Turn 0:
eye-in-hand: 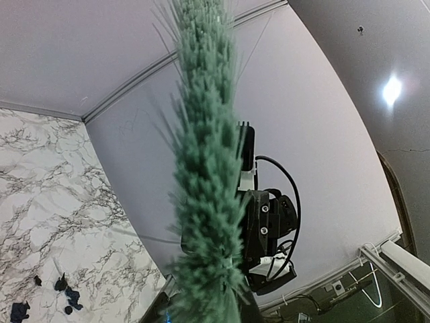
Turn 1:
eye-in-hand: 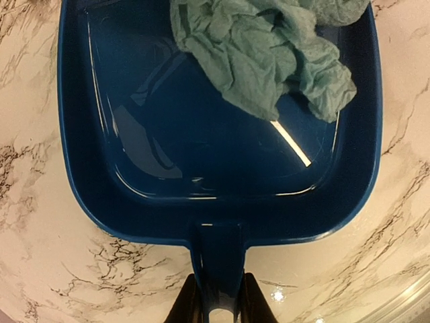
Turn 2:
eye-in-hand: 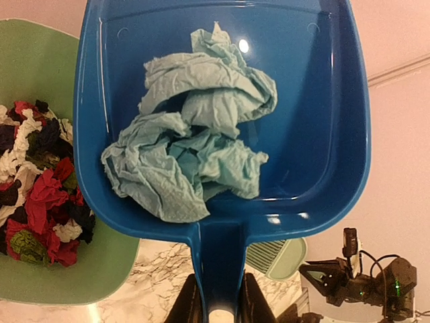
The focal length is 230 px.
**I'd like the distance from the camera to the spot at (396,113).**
about 59.6 cm

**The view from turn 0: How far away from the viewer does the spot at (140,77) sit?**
about 78.9 cm

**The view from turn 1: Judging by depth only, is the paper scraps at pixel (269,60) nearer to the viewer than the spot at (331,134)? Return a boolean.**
true

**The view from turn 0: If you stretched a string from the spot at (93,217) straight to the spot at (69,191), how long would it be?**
about 10.9 cm

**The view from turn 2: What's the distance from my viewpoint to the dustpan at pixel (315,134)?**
about 9.4 cm

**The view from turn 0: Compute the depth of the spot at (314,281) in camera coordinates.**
about 75.5 cm

